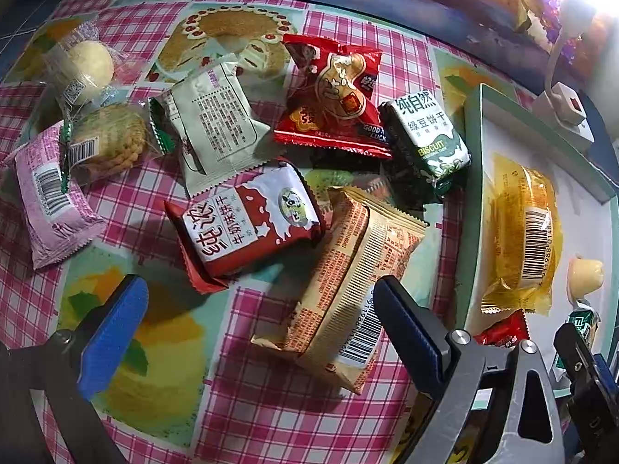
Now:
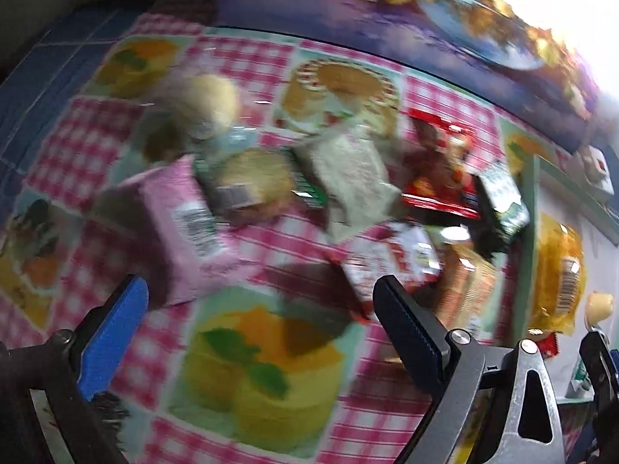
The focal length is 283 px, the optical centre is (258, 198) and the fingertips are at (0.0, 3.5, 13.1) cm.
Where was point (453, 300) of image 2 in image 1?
[337, 264]
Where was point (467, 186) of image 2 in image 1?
[366, 115]
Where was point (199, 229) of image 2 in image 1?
[50, 189]
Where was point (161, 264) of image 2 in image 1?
[25, 227]
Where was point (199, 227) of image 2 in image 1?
[50, 186]
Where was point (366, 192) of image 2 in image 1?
[226, 132]
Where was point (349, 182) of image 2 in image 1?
[205, 124]
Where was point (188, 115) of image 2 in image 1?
[63, 83]
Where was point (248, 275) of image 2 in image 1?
[98, 234]
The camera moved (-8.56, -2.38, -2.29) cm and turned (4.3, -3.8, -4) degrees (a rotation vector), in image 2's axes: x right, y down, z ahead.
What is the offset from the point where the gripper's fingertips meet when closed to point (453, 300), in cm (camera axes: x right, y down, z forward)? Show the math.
Match in image 1: (337, 264)
Lens distortion: too large to triangulate
Depth by eye ≈ 14.3 cm
Right of the camera ≈ 12.7 cm
Down from the camera ≈ 6.6 cm
Offset = (right, down, depth) − fingertips = (12.7, 6.6, 14.3) − (0.0, 3.5, 13.1) = (12.7, 3.1, 1.2) cm
Is that point where the fingertips would close? no
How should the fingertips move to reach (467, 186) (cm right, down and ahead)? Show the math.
Match in image 1: (366, 115)
Lens distortion: too large to triangulate
Depth by eye ≈ 17.8 cm
Right of the camera ≈ 16.4 cm
Down from the camera ≈ -0.9 cm
Offset = (right, down, depth) − fingertips = (16.4, -0.9, 17.8) − (0.0, 3.5, 13.1) = (16.4, -4.4, 4.7) cm
Is that point where the fingertips would close? no
